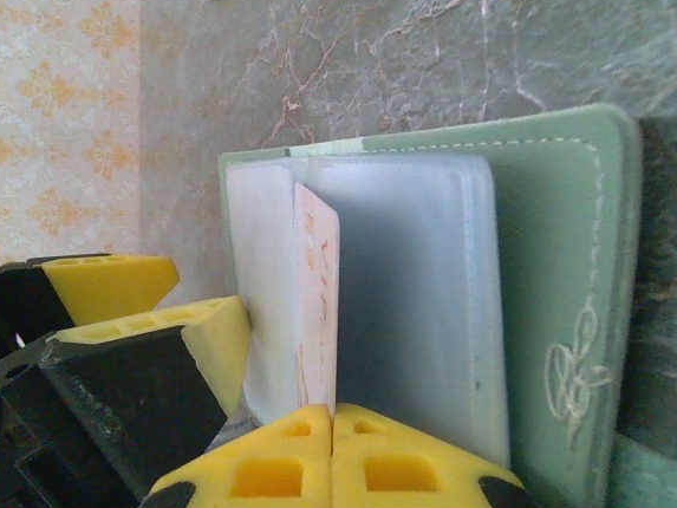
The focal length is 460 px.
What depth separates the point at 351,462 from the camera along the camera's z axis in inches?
2.71

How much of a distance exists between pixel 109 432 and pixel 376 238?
93 mm

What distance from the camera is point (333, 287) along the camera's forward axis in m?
0.088

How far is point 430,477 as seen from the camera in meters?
0.071

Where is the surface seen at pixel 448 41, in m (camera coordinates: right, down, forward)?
(0.021, -0.040, 0.086)

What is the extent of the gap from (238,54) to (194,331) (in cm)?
12.3

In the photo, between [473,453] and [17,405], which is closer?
[473,453]

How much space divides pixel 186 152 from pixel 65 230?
355 mm

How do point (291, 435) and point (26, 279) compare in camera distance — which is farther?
point (26, 279)

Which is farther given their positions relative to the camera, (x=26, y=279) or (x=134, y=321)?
(x=26, y=279)

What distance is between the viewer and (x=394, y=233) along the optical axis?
0.295ft

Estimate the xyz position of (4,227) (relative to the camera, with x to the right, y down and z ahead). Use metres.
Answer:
(-0.394, -0.031, 0.533)

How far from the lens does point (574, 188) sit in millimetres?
61

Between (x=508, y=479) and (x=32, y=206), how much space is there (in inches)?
24.36

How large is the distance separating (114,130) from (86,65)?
75 millimetres

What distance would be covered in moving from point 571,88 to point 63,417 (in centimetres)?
13.9

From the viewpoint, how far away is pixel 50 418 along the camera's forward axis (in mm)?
120

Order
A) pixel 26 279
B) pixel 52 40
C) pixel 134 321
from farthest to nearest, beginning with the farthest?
pixel 52 40, pixel 26 279, pixel 134 321

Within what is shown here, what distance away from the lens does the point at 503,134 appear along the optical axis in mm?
71

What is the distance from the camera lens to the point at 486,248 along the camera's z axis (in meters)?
0.070

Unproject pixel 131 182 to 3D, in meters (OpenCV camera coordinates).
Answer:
(-0.262, -0.090, 0.578)

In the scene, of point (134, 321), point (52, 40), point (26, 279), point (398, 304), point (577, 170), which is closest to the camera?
point (577, 170)

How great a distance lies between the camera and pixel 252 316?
0.559 feet
